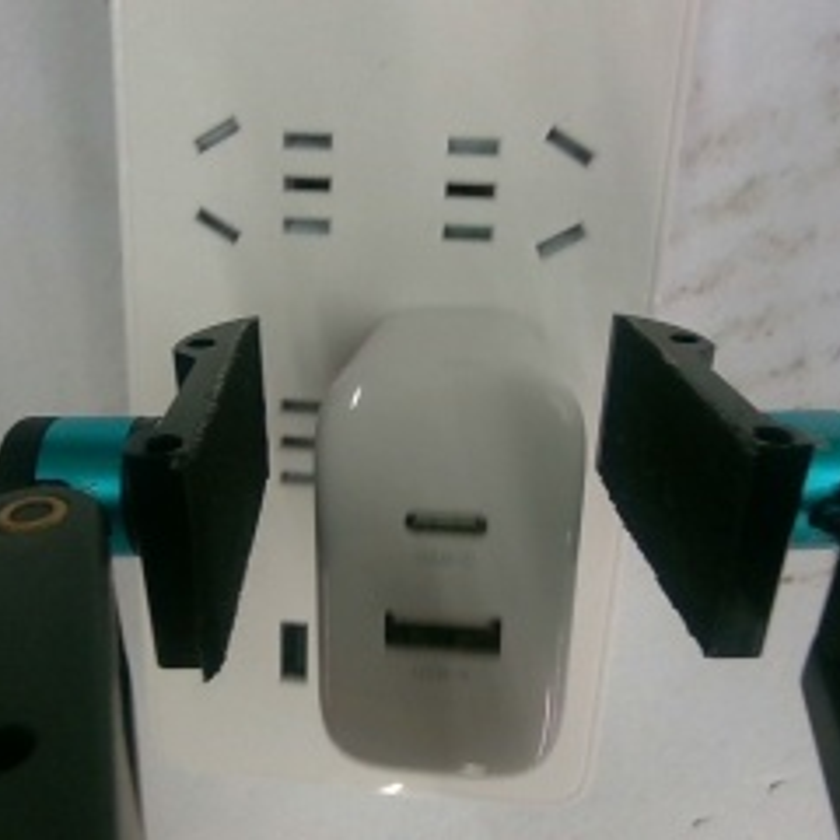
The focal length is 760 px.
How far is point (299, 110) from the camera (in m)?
0.115
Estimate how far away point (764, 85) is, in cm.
13.4
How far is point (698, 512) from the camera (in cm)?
8.0
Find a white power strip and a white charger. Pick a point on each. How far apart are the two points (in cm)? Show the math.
White power strip: at (397, 155), depth ~ 11.5 cm
White charger: at (449, 425), depth ~ 8.0 cm
Gap across the image ~ 4.1 cm
Depth gap = 11.5 - 8.0 = 3.5 cm
Total distance = sqrt(gap across the image**2 + depth gap**2) = sqrt(4.1**2 + 3.5**2) = 5.4 cm
